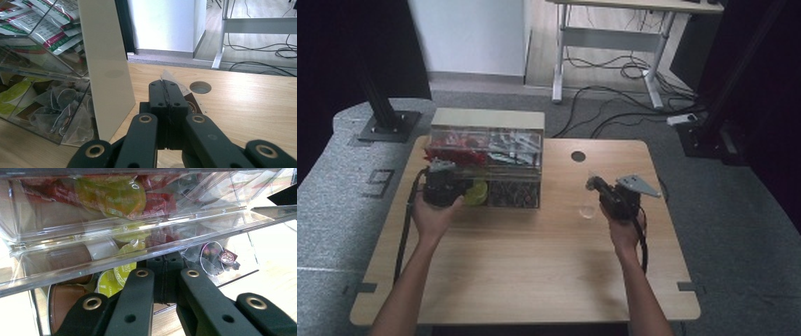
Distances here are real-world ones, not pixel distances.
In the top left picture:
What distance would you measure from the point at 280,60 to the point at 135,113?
5.899ft

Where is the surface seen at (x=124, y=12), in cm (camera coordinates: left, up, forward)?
(26.7, 79.3, 175.4)

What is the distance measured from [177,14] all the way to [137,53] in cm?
68.6

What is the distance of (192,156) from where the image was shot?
0.069 meters

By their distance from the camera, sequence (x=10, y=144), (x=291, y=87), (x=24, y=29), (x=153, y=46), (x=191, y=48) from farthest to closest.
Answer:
(x=153, y=46)
(x=191, y=48)
(x=291, y=87)
(x=10, y=144)
(x=24, y=29)

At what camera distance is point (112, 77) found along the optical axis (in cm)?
26.4

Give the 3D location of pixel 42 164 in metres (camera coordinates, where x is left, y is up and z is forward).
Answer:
(0.177, -0.135, 0.262)

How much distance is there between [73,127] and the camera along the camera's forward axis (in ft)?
0.701

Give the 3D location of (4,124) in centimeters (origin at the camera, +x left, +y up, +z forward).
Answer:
(32.8, -9.1, 35.8)

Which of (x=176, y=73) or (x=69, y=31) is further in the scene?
(x=176, y=73)

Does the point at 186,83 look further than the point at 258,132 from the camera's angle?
Yes

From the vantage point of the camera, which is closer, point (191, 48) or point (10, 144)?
point (10, 144)

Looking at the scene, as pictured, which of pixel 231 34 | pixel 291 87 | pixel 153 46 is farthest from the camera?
pixel 231 34

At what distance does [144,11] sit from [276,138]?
5.703 ft

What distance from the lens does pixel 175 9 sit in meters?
1.597

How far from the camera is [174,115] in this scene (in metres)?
0.080

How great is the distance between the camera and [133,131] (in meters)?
0.064

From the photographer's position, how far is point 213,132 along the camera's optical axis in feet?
0.201

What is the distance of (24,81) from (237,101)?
0.424 meters

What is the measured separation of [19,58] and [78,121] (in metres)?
0.161

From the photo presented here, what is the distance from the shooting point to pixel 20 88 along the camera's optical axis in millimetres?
288

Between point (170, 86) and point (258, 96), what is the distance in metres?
0.302

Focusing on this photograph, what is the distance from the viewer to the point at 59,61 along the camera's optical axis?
193 millimetres
